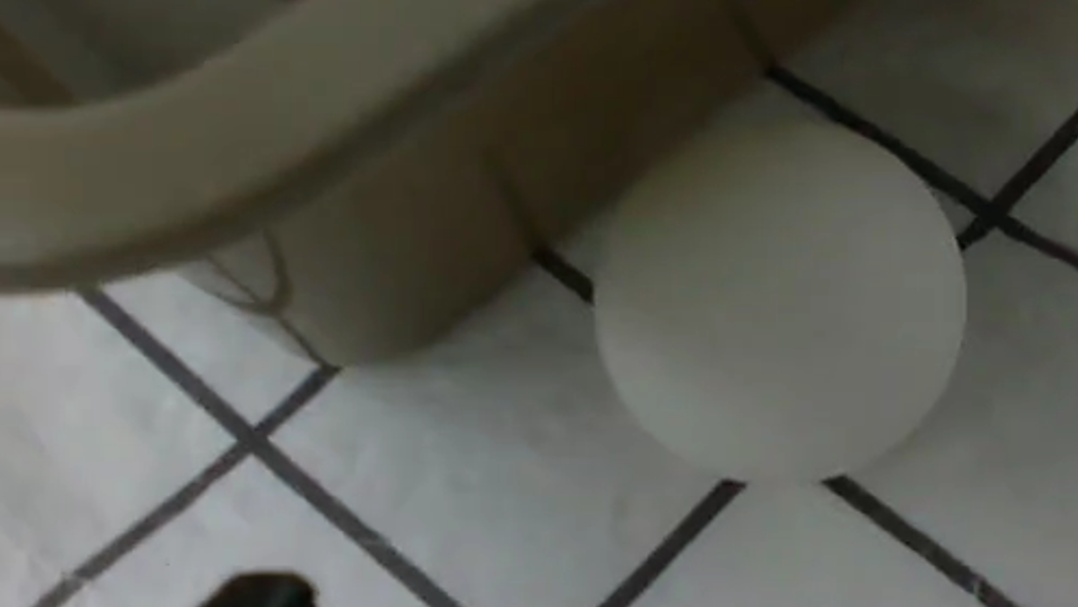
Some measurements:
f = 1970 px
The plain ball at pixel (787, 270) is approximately 0.041 m in width.
